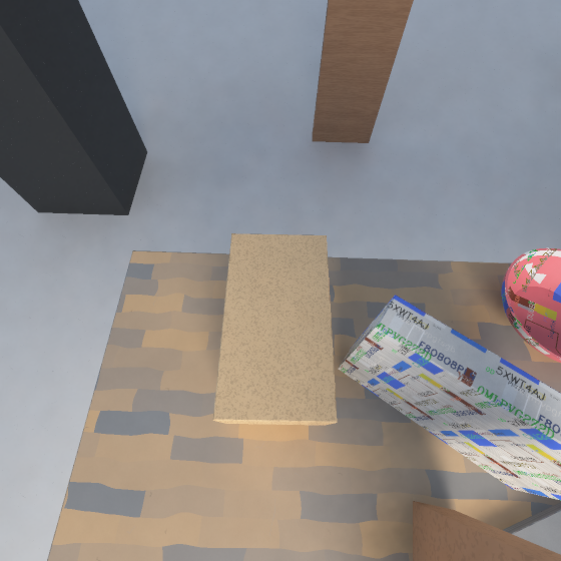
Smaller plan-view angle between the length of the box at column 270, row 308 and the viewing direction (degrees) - 0°
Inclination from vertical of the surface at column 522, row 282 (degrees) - 47°
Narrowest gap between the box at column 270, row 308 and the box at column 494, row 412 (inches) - 0.6 inches
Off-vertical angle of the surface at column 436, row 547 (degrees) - 0°
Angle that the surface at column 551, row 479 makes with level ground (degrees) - 90°
